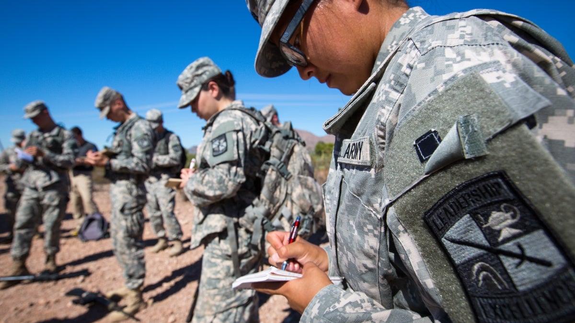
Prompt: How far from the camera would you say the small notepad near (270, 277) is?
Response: The camera is 41.8 centimetres from the small notepad near (270, 277).

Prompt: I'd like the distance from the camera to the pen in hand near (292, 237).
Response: Approximately 50.1 centimetres.

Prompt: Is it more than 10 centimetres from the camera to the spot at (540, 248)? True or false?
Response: true

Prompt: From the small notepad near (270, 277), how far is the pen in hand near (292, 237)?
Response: Best guess: 9.3 centimetres.

